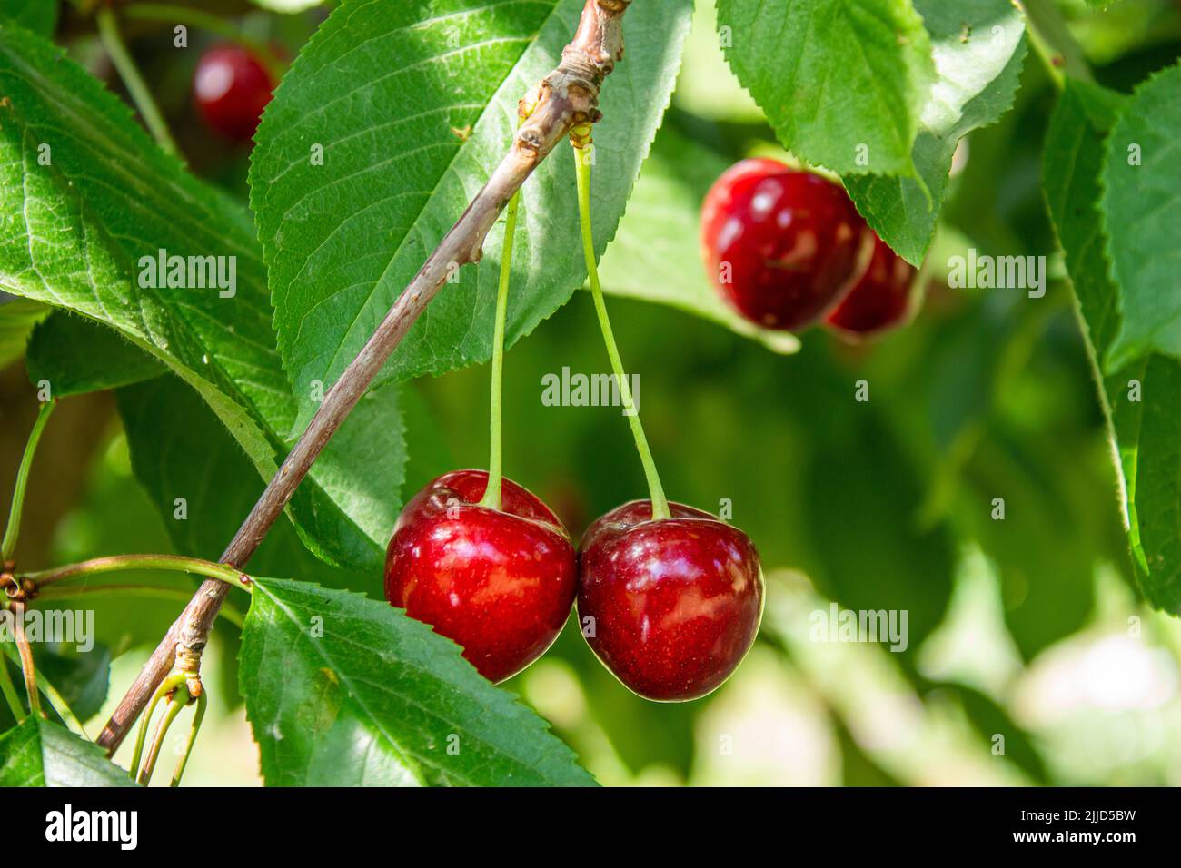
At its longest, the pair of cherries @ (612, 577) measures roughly 5 cm.
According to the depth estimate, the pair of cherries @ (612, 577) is 24 cm from the camera.
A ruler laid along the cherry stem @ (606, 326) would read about 5 cm.
